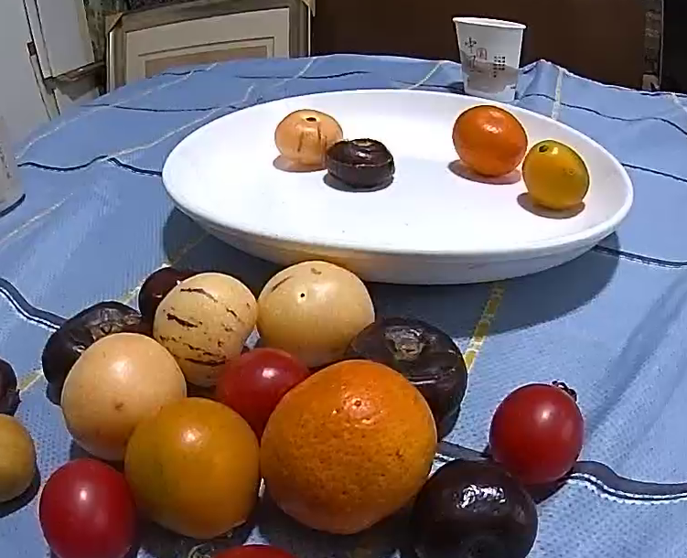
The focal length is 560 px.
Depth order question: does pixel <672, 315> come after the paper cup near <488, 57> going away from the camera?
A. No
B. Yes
A
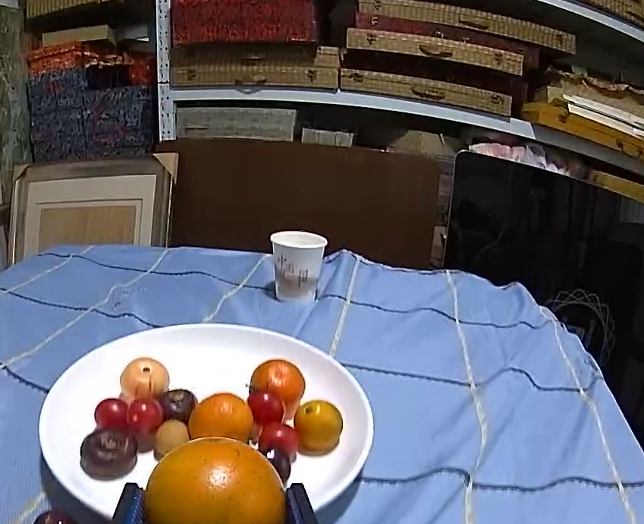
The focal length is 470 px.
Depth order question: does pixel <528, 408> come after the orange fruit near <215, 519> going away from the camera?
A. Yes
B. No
A
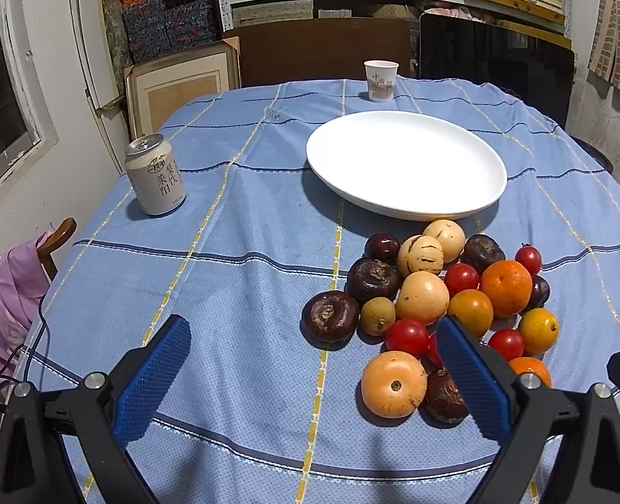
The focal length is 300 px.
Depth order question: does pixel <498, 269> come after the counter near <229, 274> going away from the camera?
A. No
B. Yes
A
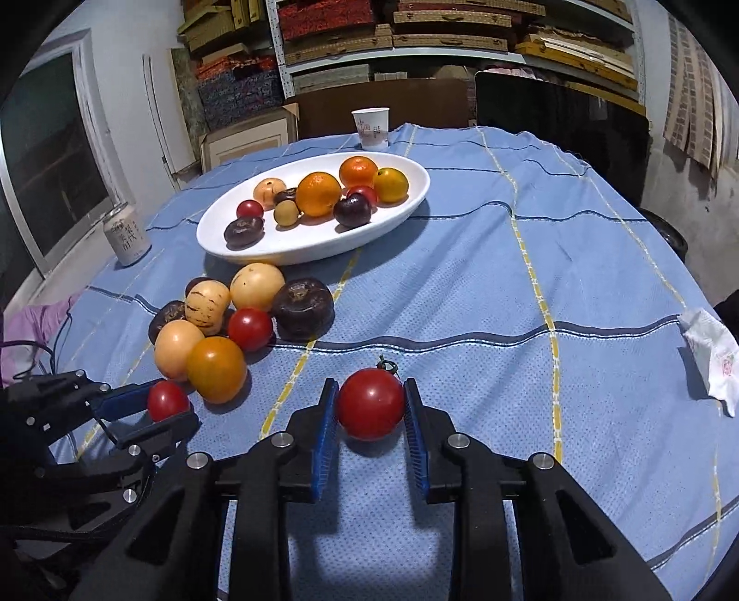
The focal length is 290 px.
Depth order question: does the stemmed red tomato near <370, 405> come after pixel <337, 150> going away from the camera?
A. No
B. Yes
A
